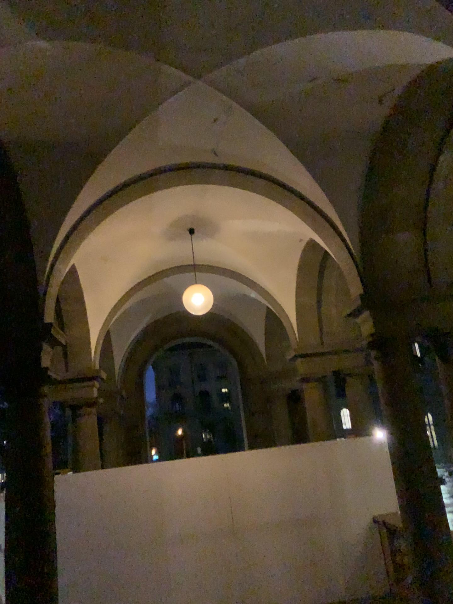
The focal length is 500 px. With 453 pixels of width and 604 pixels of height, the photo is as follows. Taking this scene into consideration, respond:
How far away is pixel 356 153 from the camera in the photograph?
191 inches

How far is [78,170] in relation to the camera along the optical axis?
4688 mm

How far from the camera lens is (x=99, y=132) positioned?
442cm

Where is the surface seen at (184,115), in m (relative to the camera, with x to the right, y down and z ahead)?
(-0.37, -1.62, 4.52)

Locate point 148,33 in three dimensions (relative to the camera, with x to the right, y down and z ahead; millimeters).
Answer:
(-532, -1819, 3484)

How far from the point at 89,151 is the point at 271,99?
5.58ft

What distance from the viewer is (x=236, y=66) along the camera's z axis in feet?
13.0

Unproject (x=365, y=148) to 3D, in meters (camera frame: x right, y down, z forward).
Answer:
(1.33, -1.39, 4.76)

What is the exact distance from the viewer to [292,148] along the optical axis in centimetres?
499

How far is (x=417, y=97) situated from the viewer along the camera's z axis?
162 inches

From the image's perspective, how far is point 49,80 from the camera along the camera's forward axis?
143 inches

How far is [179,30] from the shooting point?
140 inches

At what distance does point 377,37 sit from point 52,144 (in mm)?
2696

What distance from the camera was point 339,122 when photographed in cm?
452
